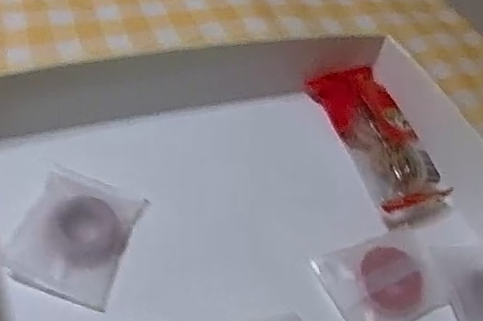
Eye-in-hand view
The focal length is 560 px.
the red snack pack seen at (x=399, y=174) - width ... 46 mm
